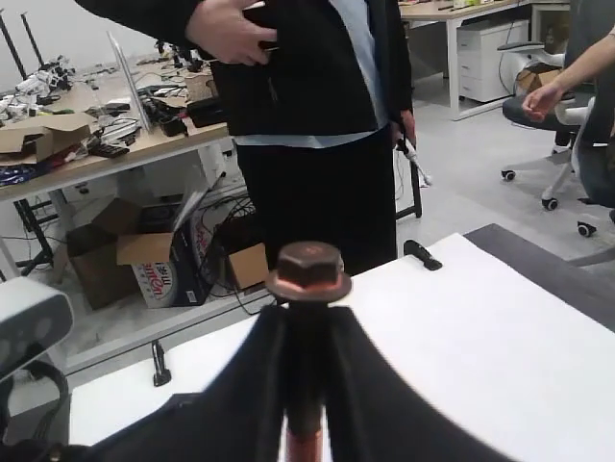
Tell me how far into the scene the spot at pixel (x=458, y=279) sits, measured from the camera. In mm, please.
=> The depth is 656 millimeters.
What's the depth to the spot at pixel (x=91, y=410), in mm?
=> 562 millimeters or so.
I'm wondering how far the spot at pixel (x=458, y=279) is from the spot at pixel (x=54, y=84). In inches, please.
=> Looks like 115.2 inches.
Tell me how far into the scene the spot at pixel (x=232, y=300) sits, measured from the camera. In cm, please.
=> Close to 189.2 centimeters.
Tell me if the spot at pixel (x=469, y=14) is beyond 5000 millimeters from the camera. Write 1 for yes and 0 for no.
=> 0
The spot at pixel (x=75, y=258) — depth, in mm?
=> It's about 1876 millimeters away.
